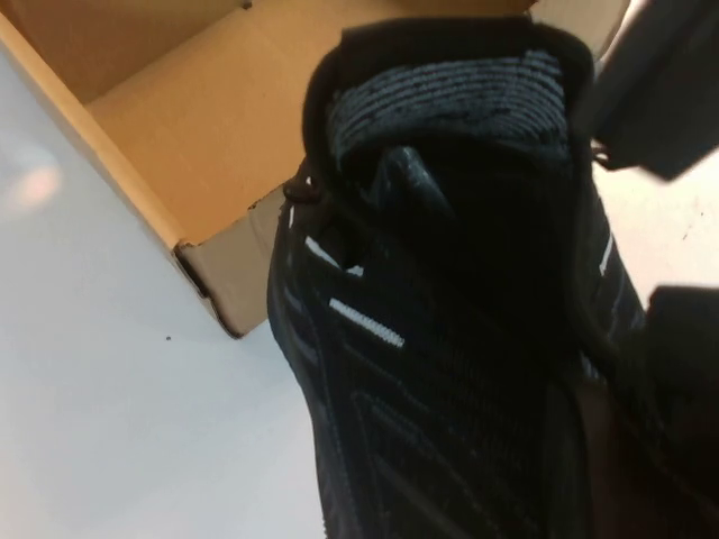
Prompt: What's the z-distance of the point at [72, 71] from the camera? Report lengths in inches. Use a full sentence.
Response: The distance from the camera to the point at [72, 71] comes out to 17.1 inches.

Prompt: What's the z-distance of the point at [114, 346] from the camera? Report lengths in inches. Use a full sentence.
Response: The distance from the camera to the point at [114, 346] comes out to 16.0 inches.

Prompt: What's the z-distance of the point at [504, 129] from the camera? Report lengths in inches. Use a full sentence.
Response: The distance from the camera to the point at [504, 129] comes out to 5.7 inches.

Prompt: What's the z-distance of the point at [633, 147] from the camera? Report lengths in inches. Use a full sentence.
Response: The distance from the camera to the point at [633, 147] comes out to 3.5 inches.

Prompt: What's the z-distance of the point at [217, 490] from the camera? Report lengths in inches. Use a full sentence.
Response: The distance from the camera to the point at [217, 490] comes out to 14.6 inches.

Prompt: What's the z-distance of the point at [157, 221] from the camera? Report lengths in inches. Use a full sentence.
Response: The distance from the camera to the point at [157, 221] comes out to 11.4 inches.

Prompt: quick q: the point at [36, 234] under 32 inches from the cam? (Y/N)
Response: Y.

